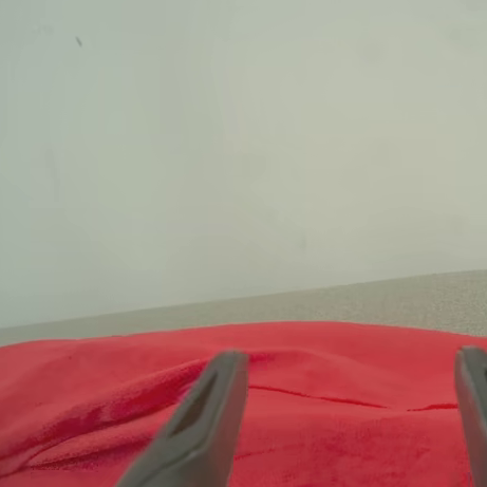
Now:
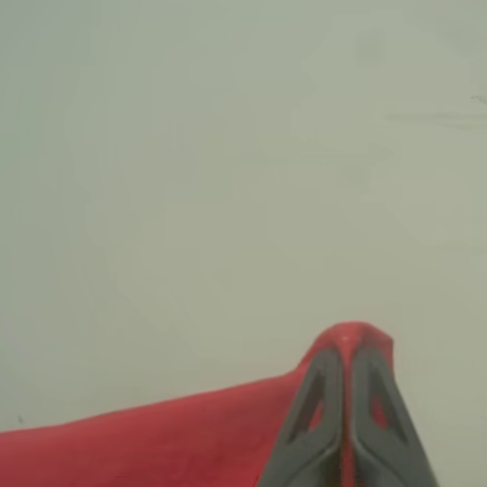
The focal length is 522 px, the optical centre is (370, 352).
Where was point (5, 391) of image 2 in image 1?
[29, 20]
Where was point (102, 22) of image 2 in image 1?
out of view
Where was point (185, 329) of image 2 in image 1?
out of view
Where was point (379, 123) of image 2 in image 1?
out of view
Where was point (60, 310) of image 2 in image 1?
out of view
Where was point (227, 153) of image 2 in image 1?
out of view
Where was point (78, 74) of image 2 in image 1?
out of view
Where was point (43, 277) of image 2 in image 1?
out of view
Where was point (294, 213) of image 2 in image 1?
out of view
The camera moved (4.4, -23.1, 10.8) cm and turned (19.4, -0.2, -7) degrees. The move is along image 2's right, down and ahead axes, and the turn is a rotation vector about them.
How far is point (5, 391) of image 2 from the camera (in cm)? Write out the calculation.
Match in image 1: (29, 20)
Lens distortion: too large to triangulate
Estimated depth ≈ 51.6 cm
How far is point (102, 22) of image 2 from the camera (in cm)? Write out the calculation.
Match in image 1: out of view, so can't triangulate
Estimated depth ≈ 45.0 cm
